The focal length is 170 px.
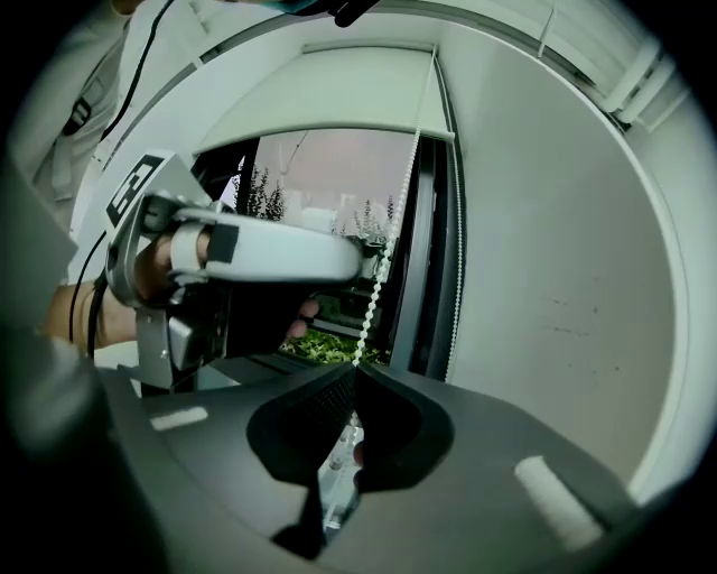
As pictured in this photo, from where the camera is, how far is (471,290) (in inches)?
8.01

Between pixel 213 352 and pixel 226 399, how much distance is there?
8.6cm

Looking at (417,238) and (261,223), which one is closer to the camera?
(261,223)

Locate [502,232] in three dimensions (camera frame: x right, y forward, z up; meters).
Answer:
(0.157, 0.149, 0.056)

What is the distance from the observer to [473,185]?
0.734 feet

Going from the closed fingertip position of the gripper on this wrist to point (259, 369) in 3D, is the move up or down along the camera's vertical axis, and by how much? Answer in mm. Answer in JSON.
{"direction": "down", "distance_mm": 113}

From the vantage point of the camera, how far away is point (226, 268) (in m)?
0.065

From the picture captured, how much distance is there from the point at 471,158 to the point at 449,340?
31.3cm

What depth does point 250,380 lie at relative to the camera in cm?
27.7

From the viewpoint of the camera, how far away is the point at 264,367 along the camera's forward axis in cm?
27.9

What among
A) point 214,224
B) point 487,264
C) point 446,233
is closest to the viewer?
point 214,224

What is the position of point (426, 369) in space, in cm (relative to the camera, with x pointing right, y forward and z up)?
(9.3, 21.3, -12.0)

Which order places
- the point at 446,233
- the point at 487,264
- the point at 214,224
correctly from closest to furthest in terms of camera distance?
the point at 214,224 < the point at 487,264 < the point at 446,233

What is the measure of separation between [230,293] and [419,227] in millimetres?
290

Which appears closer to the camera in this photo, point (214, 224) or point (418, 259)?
point (214, 224)

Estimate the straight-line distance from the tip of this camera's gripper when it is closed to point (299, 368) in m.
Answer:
0.209

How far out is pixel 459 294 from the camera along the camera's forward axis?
8.77 inches

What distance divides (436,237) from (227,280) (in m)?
0.306

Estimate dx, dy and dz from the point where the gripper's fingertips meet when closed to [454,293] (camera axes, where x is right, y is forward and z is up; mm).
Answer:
(143, 117, 40)

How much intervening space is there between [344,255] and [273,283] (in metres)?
0.039

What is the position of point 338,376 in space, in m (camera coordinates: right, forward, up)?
(-0.012, 0.087, -0.052)

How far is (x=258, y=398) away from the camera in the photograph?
0.162ft

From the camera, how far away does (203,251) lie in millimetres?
66

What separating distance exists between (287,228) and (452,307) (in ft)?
0.749

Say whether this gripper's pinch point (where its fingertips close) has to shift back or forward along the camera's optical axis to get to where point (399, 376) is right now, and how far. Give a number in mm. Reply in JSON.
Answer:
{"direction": "back", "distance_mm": 24}

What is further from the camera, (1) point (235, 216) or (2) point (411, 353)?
(2) point (411, 353)

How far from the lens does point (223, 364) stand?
286mm
